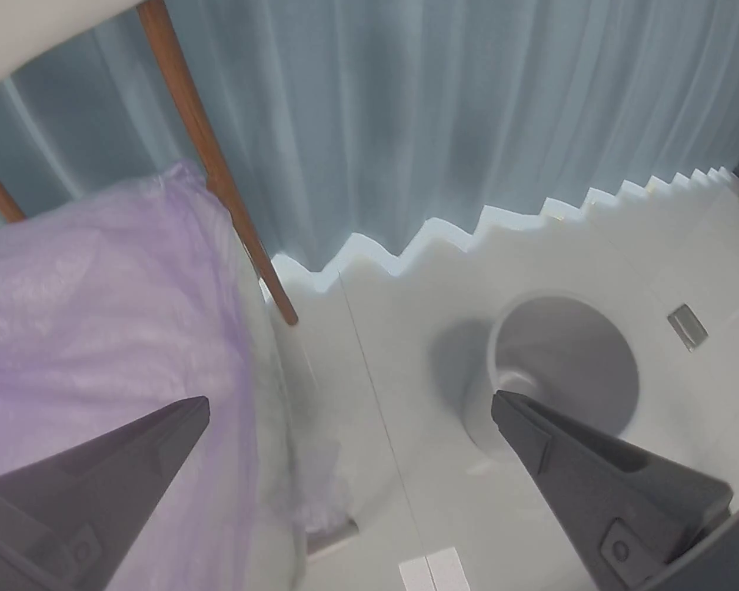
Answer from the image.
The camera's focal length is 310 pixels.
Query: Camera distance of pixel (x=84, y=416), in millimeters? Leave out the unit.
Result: 109
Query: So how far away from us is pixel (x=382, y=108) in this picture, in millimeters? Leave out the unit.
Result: 466
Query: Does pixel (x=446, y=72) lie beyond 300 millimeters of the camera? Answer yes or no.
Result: yes
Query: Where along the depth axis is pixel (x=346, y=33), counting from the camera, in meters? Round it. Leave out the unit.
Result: 0.39
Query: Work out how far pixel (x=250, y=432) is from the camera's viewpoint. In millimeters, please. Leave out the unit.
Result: 126
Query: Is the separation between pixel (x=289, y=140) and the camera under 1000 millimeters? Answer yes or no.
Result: yes
